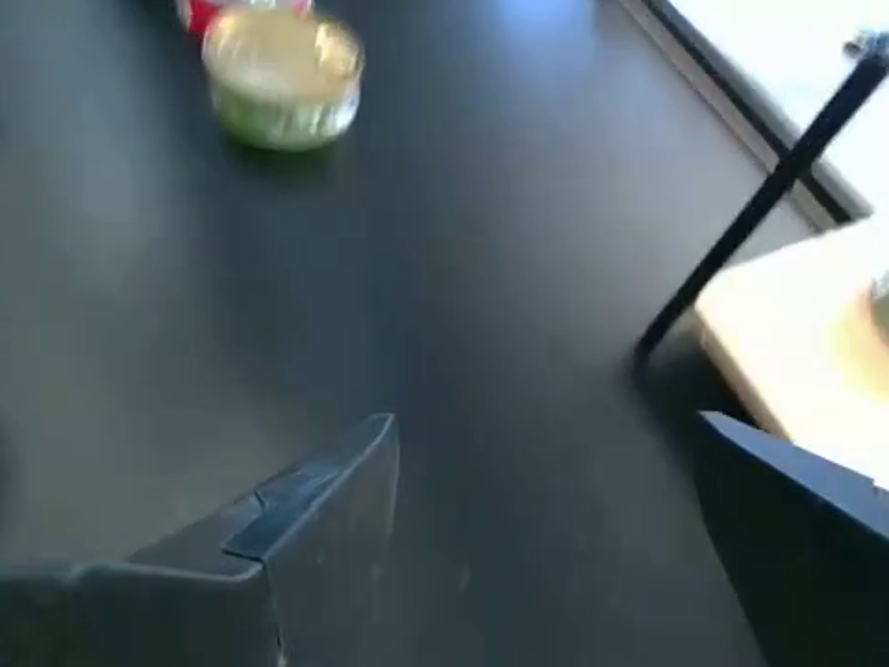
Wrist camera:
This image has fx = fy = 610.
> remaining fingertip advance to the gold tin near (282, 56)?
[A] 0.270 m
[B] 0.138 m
[A]
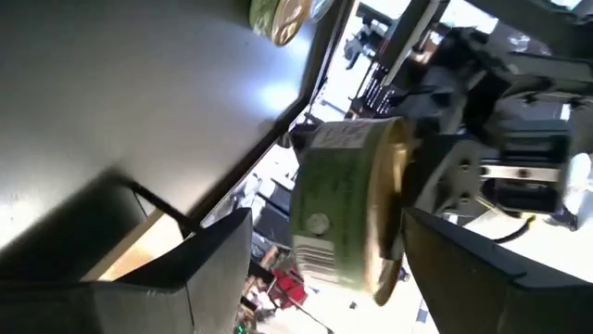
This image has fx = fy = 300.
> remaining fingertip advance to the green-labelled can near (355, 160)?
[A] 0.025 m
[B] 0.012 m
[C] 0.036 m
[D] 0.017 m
[C]
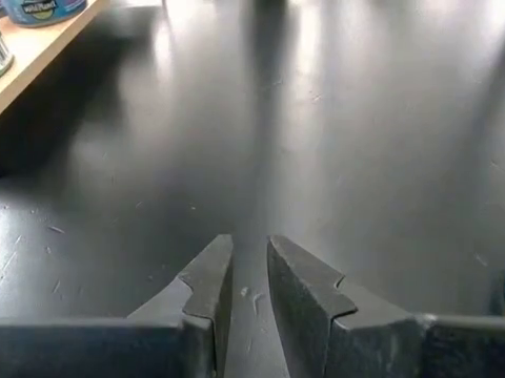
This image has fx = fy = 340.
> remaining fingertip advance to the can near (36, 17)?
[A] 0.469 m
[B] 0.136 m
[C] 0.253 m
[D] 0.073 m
[C]
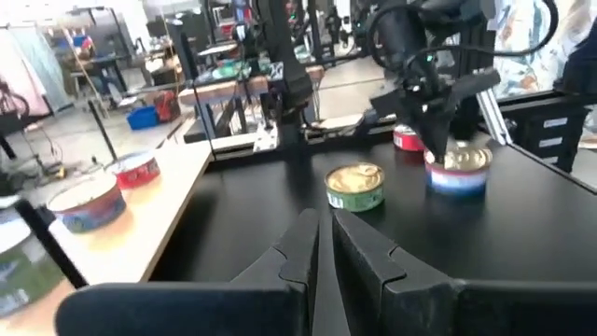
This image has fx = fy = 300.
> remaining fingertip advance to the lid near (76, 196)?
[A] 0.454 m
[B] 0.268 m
[B]
